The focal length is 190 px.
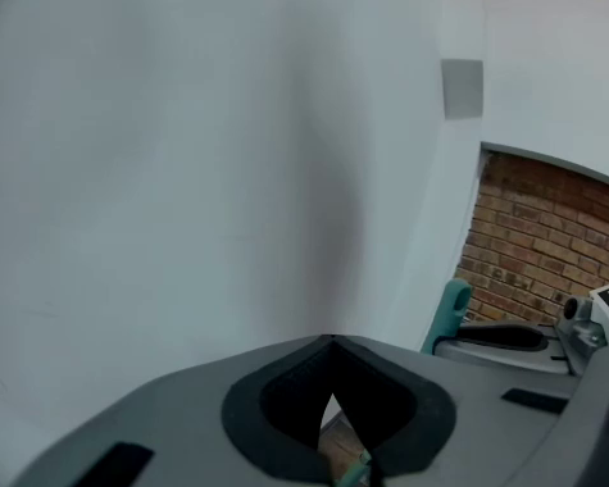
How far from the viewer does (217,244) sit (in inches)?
7.03

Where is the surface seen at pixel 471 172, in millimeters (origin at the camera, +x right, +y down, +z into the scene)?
(573, -253, 507)

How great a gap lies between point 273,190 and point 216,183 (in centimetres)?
6.1

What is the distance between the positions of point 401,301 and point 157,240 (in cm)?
80.4

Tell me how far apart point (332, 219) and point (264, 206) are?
11.7cm

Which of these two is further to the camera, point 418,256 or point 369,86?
point 418,256

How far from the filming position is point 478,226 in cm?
63.3

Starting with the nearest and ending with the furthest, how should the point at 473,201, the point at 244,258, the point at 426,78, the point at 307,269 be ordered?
1. the point at 244,258
2. the point at 307,269
3. the point at 426,78
4. the point at 473,201

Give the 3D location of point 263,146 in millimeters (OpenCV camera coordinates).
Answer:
(-41, -94, 177)

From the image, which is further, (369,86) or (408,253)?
(408,253)

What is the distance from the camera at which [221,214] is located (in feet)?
0.565

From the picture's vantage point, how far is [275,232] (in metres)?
0.220

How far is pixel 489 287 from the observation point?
0.606 metres

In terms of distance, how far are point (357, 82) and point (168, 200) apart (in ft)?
0.916

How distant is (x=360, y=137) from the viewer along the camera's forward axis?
0.268 m

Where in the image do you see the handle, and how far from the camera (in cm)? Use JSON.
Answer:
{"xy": [450, 306], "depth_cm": 12.0}

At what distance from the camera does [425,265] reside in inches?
25.38

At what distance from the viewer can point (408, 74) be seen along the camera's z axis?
300 millimetres
